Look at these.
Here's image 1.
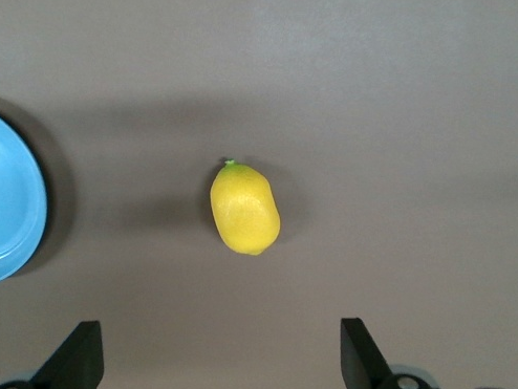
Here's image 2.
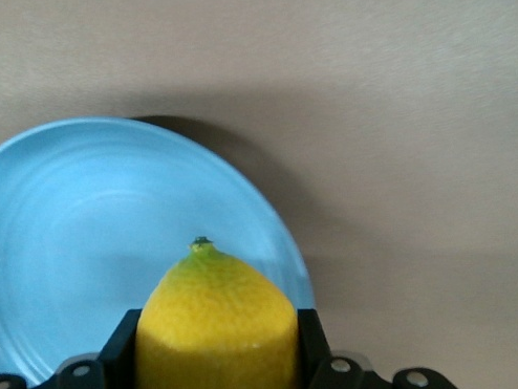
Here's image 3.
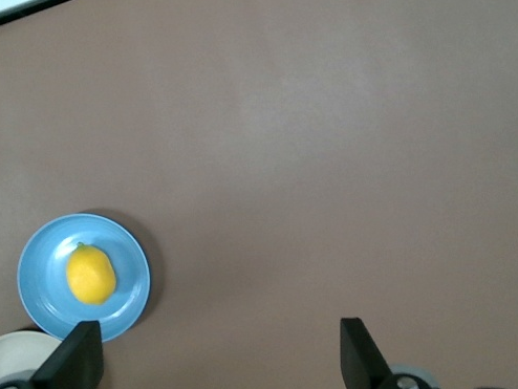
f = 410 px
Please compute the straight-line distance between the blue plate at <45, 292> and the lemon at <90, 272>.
11.6cm
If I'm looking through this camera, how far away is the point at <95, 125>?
60.7cm
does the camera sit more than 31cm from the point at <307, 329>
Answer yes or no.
yes
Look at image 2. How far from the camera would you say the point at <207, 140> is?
20.2cm
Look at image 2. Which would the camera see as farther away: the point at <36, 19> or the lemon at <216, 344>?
the point at <36, 19>
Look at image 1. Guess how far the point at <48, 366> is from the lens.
11.7cm
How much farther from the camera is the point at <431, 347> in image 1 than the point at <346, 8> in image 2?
28.8cm
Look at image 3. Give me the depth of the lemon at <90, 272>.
56.3cm
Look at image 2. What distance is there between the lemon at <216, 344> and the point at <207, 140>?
11.2cm
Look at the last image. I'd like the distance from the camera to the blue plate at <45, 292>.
61.7cm
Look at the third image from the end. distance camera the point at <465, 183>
41.2cm
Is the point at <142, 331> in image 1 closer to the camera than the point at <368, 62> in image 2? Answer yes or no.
no
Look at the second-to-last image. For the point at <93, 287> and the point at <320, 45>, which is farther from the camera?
the point at <93, 287>
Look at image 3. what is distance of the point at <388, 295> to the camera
63.6cm
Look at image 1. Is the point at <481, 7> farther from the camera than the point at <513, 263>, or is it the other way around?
the point at <513, 263>
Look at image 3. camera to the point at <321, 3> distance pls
59.4cm
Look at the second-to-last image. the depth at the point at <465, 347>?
20.8cm
